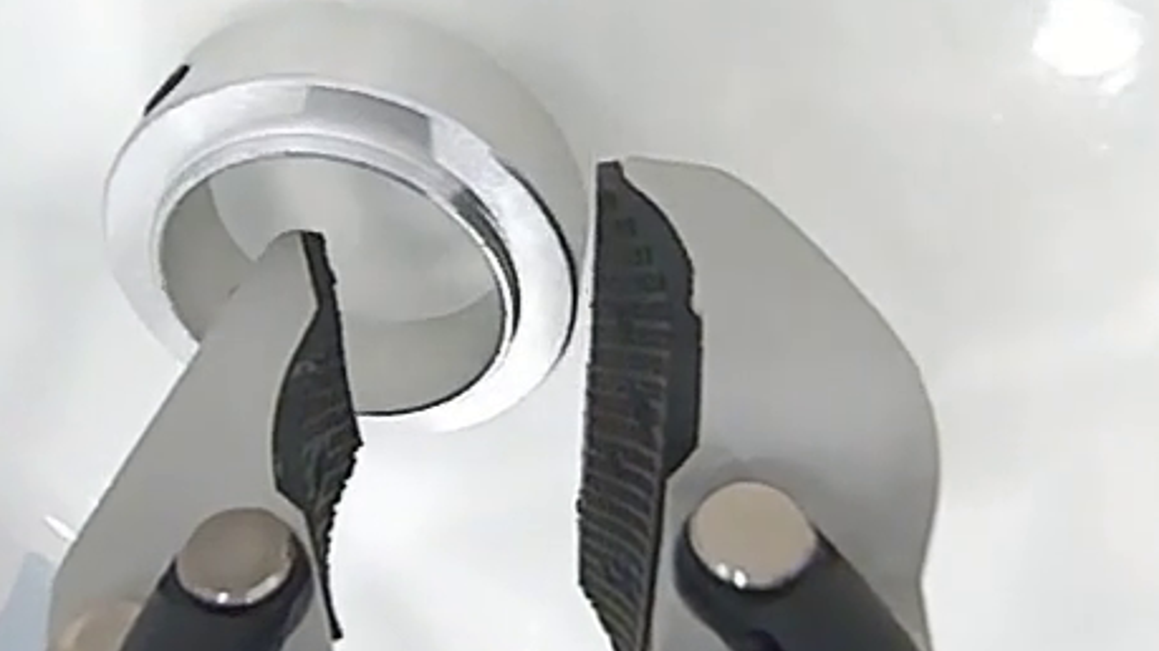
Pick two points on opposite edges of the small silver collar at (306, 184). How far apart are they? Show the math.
True span ~ 4.4 cm
Edge pixels: (135, 128), (579, 274)
Span in the image = sqrt((579 - 135)**2 + (274 - 128)**2) = 467 px
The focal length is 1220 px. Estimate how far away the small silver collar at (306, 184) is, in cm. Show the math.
Distance from the camera = focal length * true span / span in the image = 1220 * 4.4 / 467 = 11.5 cm
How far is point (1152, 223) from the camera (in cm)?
12.4
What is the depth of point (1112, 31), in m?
0.111
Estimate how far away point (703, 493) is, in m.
0.094
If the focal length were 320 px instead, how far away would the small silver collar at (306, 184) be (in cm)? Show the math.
Distance from the camera = focal length * true span / span in the image = 320 * 4.4 / 467 = 3.0 cm
